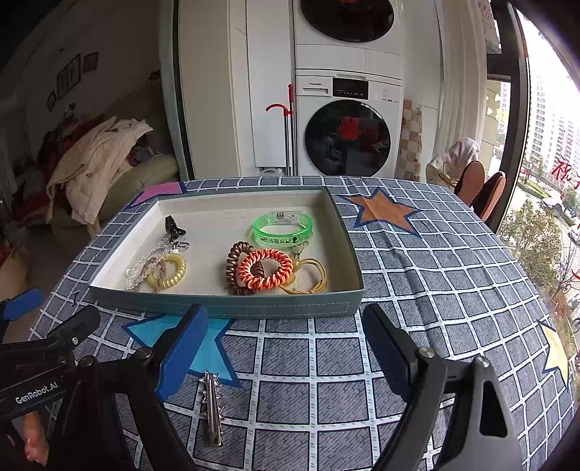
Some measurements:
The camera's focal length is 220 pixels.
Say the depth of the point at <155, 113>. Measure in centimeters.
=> It's 98.9cm away.
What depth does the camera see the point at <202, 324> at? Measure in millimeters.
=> The point at <202, 324> sits about 101mm away.
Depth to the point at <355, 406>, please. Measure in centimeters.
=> The point at <355, 406> sits about 12.7cm away.
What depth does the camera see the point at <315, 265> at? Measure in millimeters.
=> That's 233mm.
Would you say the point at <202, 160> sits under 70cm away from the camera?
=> no
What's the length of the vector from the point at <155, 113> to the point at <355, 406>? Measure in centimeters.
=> ~150.0cm
